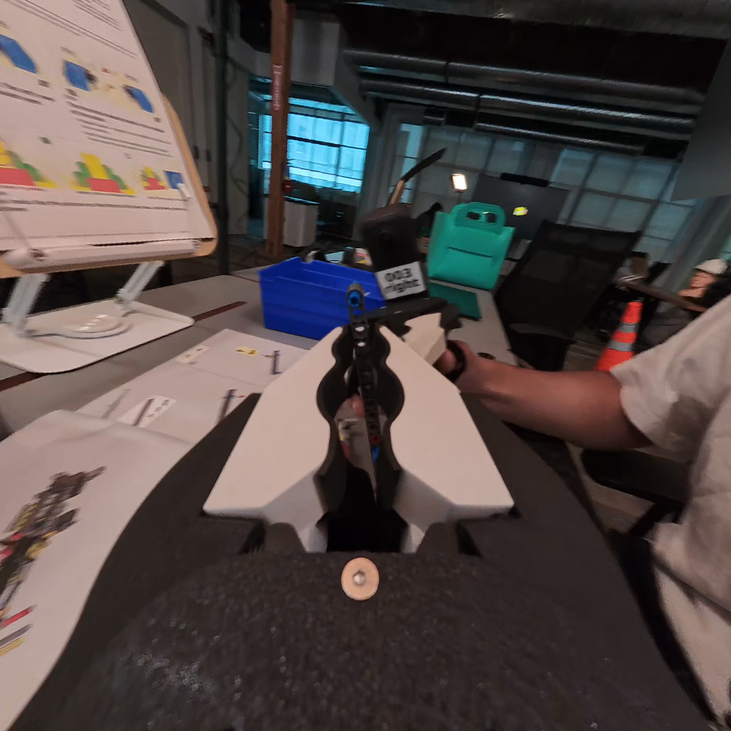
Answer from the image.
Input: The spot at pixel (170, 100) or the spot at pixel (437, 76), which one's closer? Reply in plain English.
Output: The spot at pixel (170, 100) is closer to the camera.
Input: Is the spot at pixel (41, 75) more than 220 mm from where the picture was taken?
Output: Yes
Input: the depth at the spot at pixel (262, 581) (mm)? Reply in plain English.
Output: It's 49 mm away.
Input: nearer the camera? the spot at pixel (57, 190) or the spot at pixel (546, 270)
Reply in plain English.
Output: That's the spot at pixel (57, 190).
